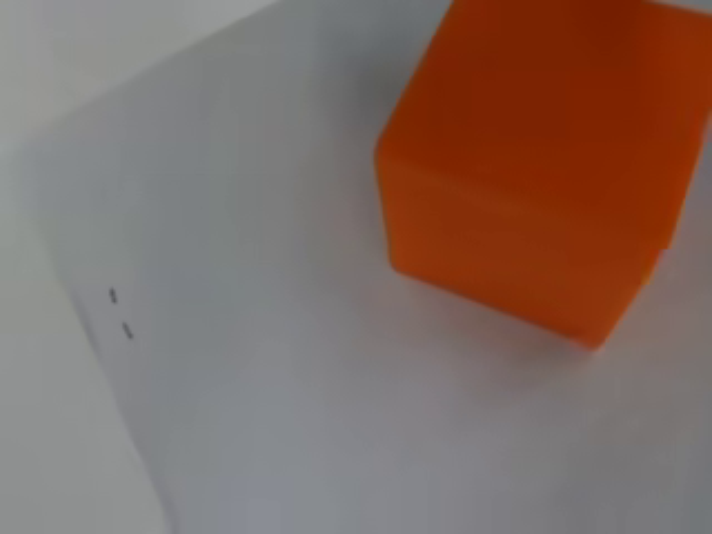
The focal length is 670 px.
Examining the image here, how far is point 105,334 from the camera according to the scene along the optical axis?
0.14 meters

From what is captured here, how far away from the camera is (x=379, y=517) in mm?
115

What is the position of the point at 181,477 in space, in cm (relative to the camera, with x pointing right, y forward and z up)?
(-3.2, 12.3, -3.8)

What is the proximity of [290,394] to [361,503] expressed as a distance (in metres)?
0.02

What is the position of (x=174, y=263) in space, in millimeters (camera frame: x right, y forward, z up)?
(-39, 142, 1)

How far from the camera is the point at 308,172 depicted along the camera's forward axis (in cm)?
14.7

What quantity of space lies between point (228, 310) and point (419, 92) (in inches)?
2.48

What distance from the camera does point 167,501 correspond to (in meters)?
0.12

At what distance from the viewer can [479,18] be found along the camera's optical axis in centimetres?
9.8

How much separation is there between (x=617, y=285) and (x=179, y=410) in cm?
8.1

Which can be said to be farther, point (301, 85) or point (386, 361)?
point (301, 85)

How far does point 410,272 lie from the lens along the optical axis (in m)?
0.13

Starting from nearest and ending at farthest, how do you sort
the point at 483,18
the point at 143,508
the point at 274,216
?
the point at 483,18 → the point at 143,508 → the point at 274,216

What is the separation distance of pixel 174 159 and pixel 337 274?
0.163ft

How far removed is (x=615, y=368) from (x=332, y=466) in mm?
53

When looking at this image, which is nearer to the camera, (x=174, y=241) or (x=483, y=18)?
(x=483, y=18)

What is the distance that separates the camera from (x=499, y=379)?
0.12 m

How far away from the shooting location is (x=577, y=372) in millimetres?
120

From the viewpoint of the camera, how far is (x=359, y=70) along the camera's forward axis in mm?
156

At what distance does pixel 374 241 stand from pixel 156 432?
0.06m

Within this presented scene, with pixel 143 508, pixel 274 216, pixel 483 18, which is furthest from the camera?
pixel 274 216

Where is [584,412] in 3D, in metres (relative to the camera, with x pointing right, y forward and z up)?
(0.039, 0.117, -0.025)
